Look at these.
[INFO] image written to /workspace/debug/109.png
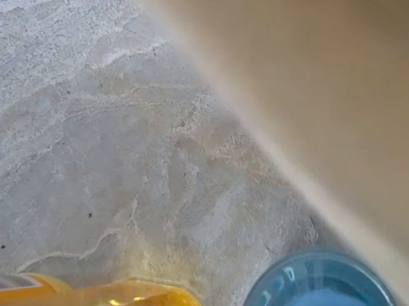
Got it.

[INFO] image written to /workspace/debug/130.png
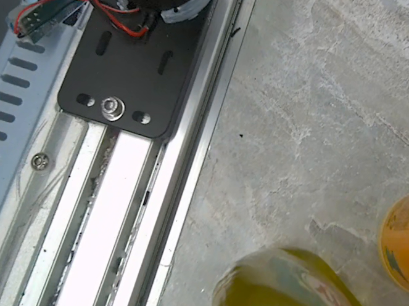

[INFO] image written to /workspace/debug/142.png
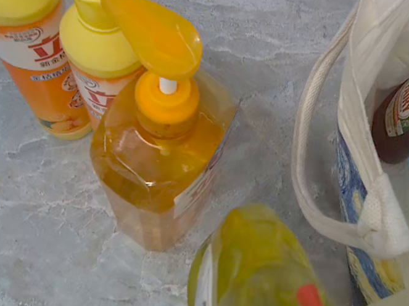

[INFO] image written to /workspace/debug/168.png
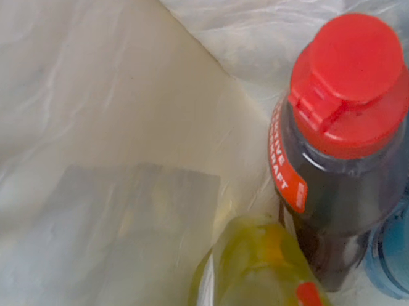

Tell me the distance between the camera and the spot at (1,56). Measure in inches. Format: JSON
{"result_in": 4}

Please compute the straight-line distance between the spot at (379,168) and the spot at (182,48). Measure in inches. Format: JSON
{"result_in": 4}

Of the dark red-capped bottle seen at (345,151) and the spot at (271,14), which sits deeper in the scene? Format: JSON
{"result": "spot at (271,14)"}

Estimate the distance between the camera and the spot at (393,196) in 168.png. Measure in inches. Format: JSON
{"result_in": 5}

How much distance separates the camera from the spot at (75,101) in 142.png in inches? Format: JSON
{"result_in": 16}

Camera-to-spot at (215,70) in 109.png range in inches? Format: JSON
{"result_in": 11}

